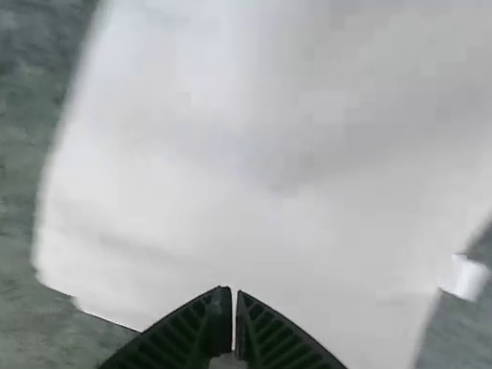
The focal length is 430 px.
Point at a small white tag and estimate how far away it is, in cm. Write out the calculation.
Location: (463, 276)
Opposite edges: (458, 297), (474, 261)
Apparent size = sqrt((474 - 458)**2 + (297 - 261)**2) = 39 px
Real size ~ 1.8 cm
Depth = focal length * real size / apparent size = 430 * 1.8 / 39 = 19.8 cm
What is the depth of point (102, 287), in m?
0.192
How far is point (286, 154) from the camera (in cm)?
16.3
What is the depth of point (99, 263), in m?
0.187
